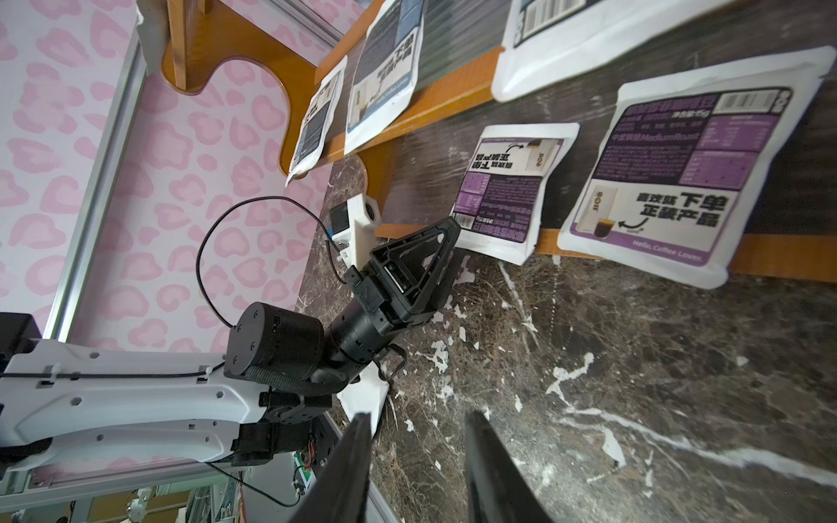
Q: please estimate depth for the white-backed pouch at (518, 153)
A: Approximately 26.7 cm.
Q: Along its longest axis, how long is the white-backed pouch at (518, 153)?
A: close to 12.0 cm
